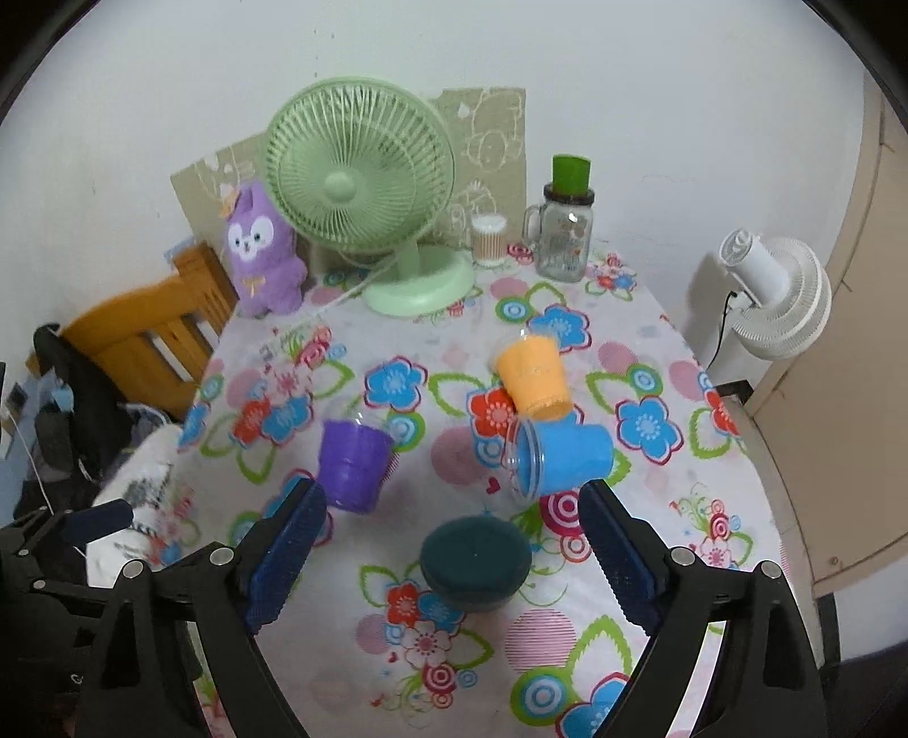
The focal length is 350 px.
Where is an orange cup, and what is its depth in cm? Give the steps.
Location: (528, 362)
Edge pixels: (503, 383), (563, 368)
Apparent size = √((563 − 503)² + (383 − 368)²) = 62 px
Real size ≈ 6.2 cm
Distance = focal length × real size / apparent size = 350 × 6.2 / 62 = 35.0 cm
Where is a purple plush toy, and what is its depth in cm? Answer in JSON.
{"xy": [269, 272], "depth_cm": 47.2}
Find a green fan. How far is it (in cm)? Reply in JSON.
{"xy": [357, 155], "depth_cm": 26.6}
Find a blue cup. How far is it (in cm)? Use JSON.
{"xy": [546, 457], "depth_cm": 25.8}
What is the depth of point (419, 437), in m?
0.36
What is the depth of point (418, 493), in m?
0.32
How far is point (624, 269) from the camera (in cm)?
52.0
